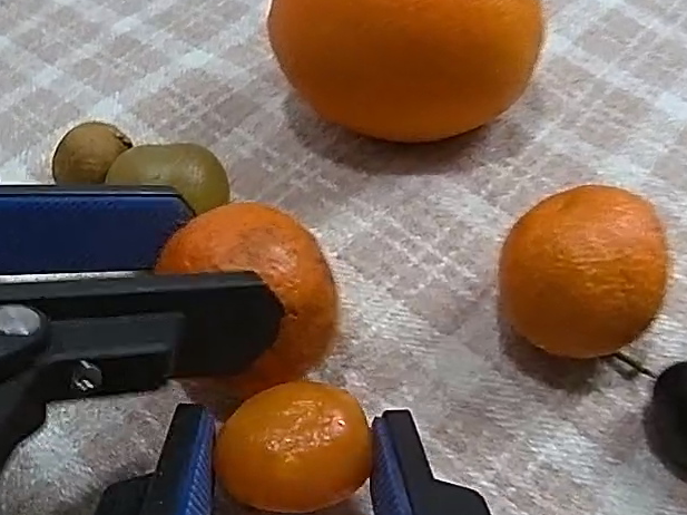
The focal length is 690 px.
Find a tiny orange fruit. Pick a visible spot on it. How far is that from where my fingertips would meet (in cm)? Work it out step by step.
Where the fingertips would meet: at (290, 443), depth ≈ 12.9 cm
Tiny orange fruit: at (294, 448), depth ≈ 11.5 cm
Forward = object depth − fingertip depth = 11.5 − 12.9 = -1.4 cm
Right of the fingertips ≈ 0.1 cm
Down from the fingertips ≈ -0.3 cm
Total distance = √(forward² + right² + down²) = √((-1.4)² + 0.1² + (-0.3)²) = 1.4 cm
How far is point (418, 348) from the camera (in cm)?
15.2
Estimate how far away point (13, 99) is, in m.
0.246
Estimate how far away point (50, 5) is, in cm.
29.4
